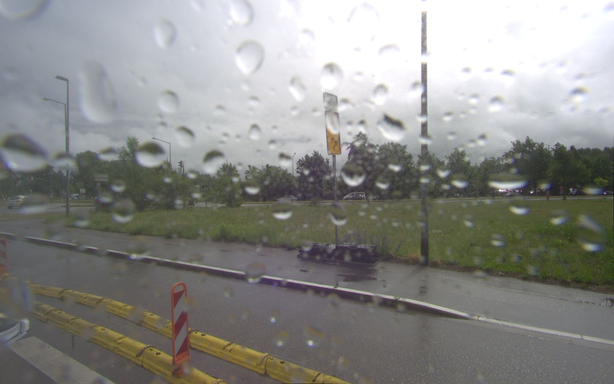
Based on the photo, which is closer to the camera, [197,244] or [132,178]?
[197,244]

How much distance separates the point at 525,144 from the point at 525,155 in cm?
172

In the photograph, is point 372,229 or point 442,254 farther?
point 372,229

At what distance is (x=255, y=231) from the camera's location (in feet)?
34.2

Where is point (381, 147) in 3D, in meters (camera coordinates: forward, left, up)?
(45.71, -10.75, 7.13)

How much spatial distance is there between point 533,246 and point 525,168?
54284 millimetres

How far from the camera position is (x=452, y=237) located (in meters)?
9.72

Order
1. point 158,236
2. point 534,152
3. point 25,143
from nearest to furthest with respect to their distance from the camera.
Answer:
point 158,236 < point 25,143 < point 534,152

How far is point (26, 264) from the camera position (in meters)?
6.40

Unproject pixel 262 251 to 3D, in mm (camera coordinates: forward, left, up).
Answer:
(8096, 1165, -1323)

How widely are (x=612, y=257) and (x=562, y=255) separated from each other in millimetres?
744

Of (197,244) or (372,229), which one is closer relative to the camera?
(197,244)

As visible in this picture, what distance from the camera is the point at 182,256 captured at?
757 cm

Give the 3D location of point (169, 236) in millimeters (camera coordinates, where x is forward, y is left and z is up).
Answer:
(10730, 4703, -1247)

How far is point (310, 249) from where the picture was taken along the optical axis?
713 centimetres

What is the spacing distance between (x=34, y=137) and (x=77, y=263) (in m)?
19.1

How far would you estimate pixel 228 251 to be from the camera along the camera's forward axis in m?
8.11

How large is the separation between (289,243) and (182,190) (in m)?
22.1

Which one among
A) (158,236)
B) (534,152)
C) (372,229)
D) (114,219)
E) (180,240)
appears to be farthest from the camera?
(534,152)

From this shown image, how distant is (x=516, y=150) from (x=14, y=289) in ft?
216

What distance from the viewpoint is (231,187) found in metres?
33.1

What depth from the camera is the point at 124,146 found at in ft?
83.1

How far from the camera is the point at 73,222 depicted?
15388 millimetres
